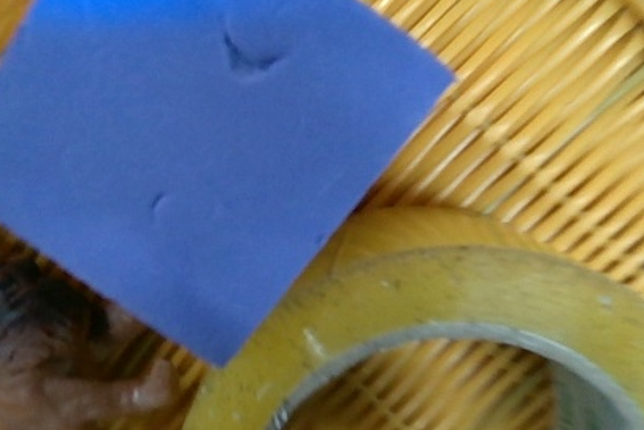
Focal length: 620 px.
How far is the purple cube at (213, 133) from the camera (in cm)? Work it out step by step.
Physical span ≈ 5.5 cm
Endpoints: (32, 7), (341, 222)
Span in pixels = √((341 − 32)² + (222 − 7)²) = 376 px
Distance = focal length × physical span ÷ span in pixels = 620 × 5.5 ÷ 376 = 9.1 cm
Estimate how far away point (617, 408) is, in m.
0.121
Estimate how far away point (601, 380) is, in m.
0.111
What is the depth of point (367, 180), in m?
0.089
